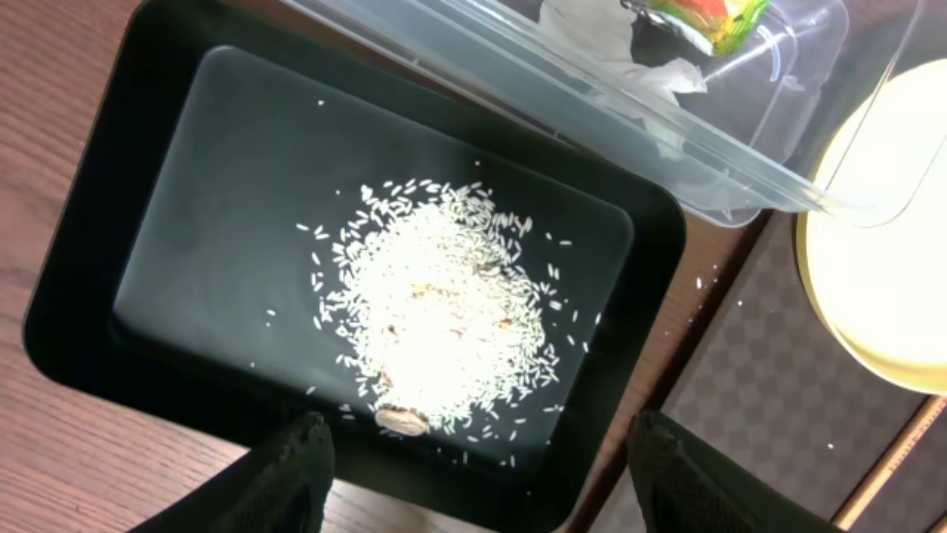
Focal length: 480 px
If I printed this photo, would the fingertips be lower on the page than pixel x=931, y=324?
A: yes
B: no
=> A
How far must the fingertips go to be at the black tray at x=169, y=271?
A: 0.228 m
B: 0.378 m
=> A
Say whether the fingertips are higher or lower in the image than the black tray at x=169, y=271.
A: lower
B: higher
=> A
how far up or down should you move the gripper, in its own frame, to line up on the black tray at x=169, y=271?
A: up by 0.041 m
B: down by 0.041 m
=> B
